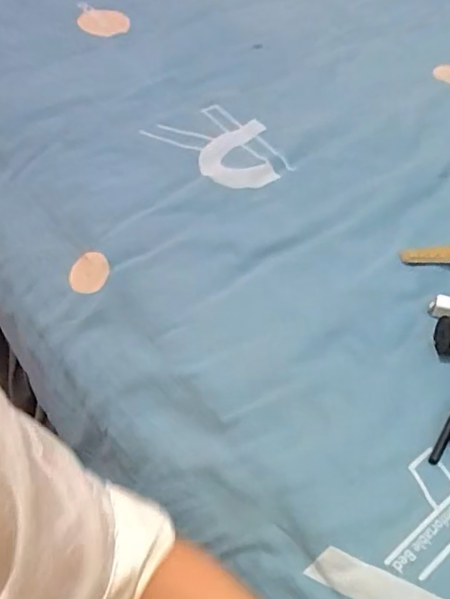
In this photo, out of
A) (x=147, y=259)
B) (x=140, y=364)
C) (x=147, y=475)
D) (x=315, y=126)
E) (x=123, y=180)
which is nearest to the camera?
(x=147, y=475)

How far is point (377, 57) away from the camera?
0.820 m

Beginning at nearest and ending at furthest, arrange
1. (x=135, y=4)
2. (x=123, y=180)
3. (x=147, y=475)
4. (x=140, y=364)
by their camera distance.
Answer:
(x=147, y=475) → (x=140, y=364) → (x=123, y=180) → (x=135, y=4)

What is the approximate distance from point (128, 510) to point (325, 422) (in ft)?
0.600

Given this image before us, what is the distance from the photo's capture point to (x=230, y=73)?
79.5 cm

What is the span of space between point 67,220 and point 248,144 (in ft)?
0.775

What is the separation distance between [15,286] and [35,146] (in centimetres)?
19.5

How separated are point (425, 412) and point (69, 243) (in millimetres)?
389

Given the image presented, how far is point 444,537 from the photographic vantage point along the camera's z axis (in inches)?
14.52

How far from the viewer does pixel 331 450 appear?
40.9cm

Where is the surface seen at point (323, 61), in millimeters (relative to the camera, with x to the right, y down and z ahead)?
(140, -337, 810)

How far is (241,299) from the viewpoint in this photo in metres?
0.510

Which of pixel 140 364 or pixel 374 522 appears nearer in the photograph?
pixel 374 522

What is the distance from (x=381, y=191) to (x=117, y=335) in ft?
1.109

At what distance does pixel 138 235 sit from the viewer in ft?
1.833

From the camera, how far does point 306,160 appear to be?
64.7 cm

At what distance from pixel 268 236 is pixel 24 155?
32.2cm

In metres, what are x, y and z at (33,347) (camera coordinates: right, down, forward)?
(-0.208, 0.053, 0.567)

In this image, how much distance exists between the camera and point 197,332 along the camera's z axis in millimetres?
487

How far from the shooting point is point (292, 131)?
0.688m

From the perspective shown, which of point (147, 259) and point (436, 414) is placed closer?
point (436, 414)

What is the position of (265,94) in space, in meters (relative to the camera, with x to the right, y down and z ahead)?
(0.052, -0.267, 0.739)

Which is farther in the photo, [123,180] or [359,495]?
[123,180]
